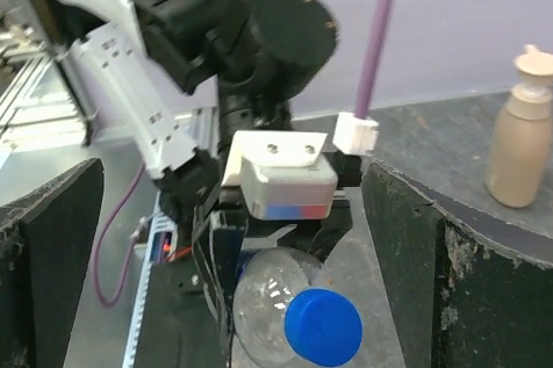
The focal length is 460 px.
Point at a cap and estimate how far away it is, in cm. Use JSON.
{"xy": [324, 330], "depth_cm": 19.0}
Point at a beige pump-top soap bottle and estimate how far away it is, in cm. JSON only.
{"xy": [523, 132], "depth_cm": 54.4}
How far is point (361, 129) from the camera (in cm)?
22.7
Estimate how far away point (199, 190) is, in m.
0.563
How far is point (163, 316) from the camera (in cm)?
57.4
